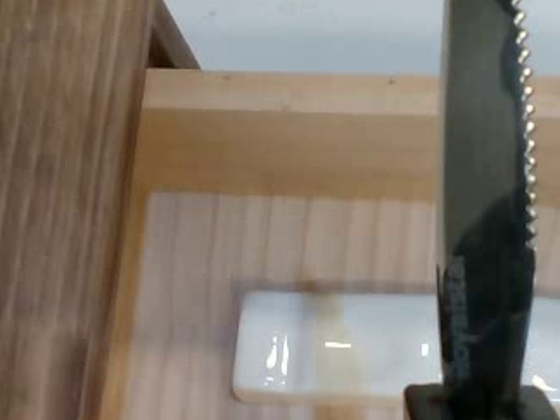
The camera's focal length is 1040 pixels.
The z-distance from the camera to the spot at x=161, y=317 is 43.9 centimetres.
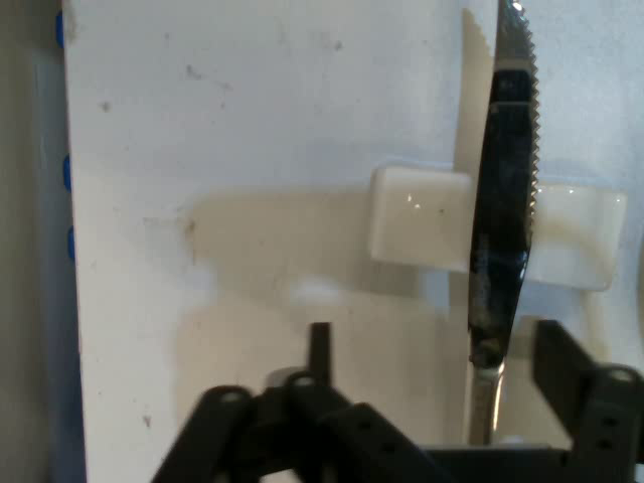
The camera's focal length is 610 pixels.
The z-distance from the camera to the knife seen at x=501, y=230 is 18.5 centimetres.
